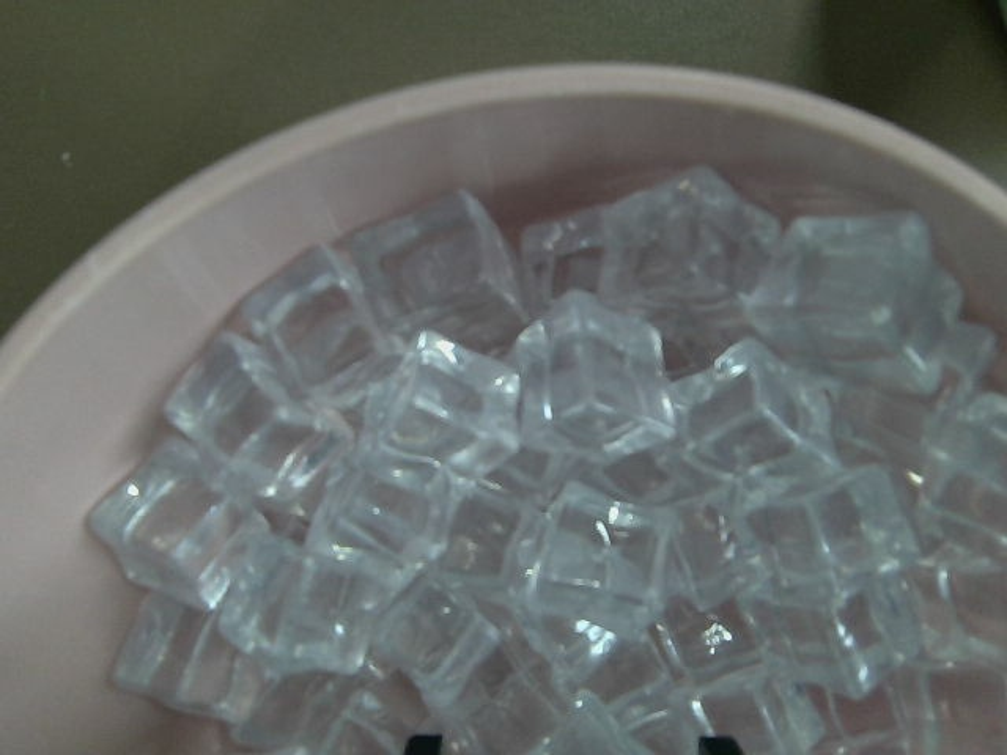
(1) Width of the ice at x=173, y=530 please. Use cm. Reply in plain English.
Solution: For the ice at x=173, y=530, the width is 2.9 centimeters.
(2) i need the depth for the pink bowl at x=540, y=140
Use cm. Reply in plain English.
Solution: Seen from the camera, the pink bowl at x=540, y=140 lies at a depth of 14.3 centimeters.
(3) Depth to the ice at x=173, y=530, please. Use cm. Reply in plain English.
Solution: From where the picture was taken, the ice at x=173, y=530 is about 14.2 centimeters away.
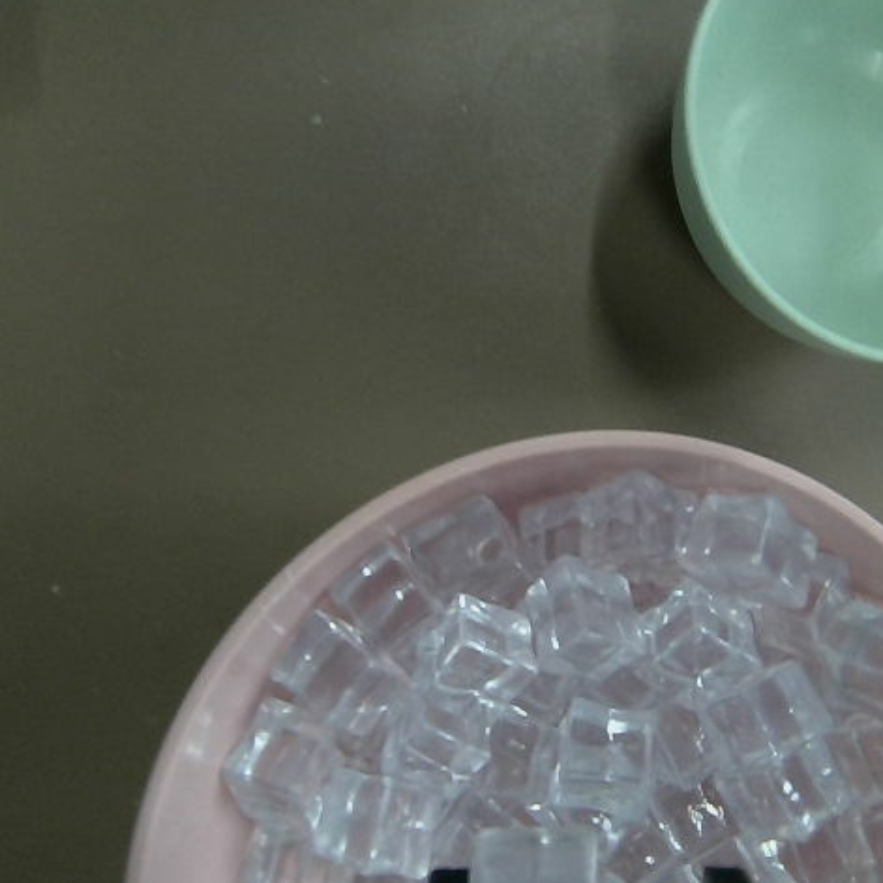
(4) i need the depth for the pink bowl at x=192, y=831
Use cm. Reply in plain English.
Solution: Seen from the camera, the pink bowl at x=192, y=831 lies at a depth of 19.8 centimeters.
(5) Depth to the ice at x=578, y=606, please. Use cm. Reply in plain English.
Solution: From where the picture was taken, the ice at x=578, y=606 is about 22.1 centimeters away.
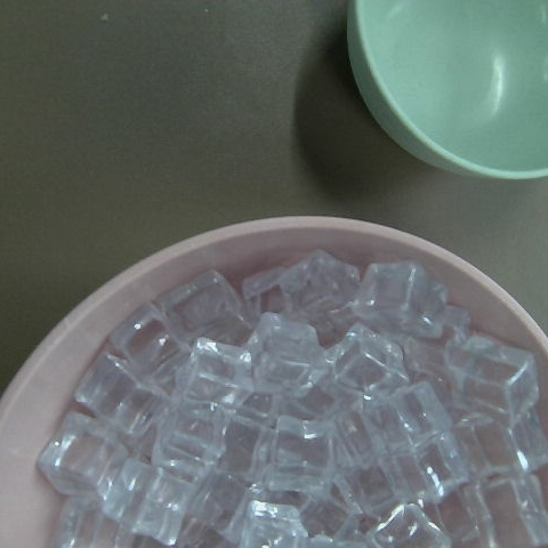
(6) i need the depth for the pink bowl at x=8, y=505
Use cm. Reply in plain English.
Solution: Seen from the camera, the pink bowl at x=8, y=505 lies at a depth of 17.0 centimeters.
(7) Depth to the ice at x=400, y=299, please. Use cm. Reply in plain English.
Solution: From where the picture was taken, the ice at x=400, y=299 is about 17.8 centimeters away.
